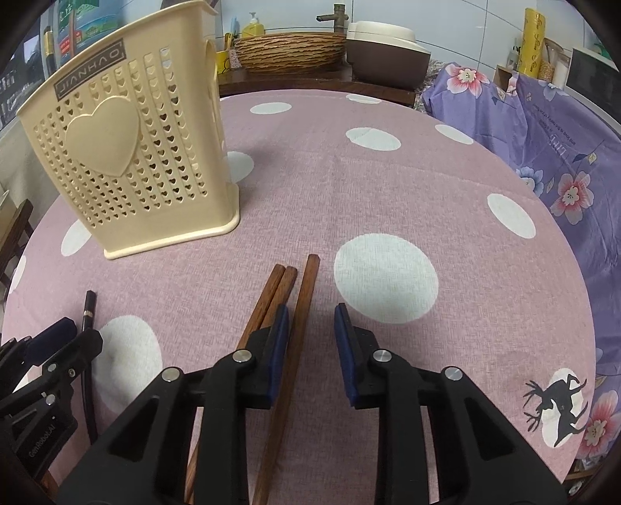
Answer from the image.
Of the two, pixel (129, 313) and the table at pixel (388, 187), which is closest to the camera?

pixel (129, 313)

Hey, which is nearer the camera, pixel (260, 300) or pixel (505, 202)?

pixel (260, 300)

So how far away from us is pixel (484, 323) in this picture (inches)?

4.8 in

distance camera pixel (307, 71)
[inches]

22.5 in

Is distance camera to pixel (386, 276) smaller than 3 in?

nope

So how far away from us is pixel (317, 450) in this picture (inches)?

3.3 in

